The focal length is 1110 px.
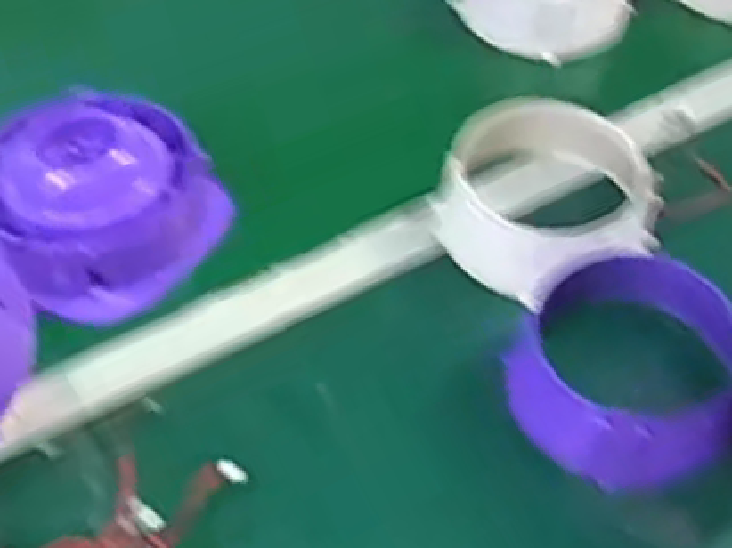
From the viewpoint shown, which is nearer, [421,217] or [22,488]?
[22,488]

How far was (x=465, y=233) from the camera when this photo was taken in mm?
657

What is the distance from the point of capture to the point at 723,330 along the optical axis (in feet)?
1.962

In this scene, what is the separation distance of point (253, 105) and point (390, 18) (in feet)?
0.578

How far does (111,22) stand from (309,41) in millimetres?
190

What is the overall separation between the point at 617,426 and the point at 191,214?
0.295 m

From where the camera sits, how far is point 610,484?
55.2 centimetres

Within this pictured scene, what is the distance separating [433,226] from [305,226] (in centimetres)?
37.1

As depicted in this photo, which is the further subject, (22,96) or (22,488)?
(22,96)

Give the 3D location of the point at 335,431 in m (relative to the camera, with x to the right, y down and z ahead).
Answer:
(-0.016, 0.082, 0.581)

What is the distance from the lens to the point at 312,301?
64.6cm

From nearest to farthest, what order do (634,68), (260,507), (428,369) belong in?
(260,507), (428,369), (634,68)

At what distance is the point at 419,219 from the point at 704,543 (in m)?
0.273

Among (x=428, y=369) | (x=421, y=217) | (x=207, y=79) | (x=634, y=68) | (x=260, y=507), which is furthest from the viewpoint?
(x=207, y=79)

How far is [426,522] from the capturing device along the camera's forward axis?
1.810ft

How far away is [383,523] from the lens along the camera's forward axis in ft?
1.799

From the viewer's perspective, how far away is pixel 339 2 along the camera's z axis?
3.027 ft

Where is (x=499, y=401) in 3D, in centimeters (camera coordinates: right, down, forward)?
(7.3, 6.9, 60.0)

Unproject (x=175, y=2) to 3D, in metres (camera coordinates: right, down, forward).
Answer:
(-0.167, -0.239, 0.991)

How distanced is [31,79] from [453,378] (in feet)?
2.009

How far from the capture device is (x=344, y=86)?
0.960 metres

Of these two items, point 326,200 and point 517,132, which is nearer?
point 517,132

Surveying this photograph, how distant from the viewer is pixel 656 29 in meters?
0.863
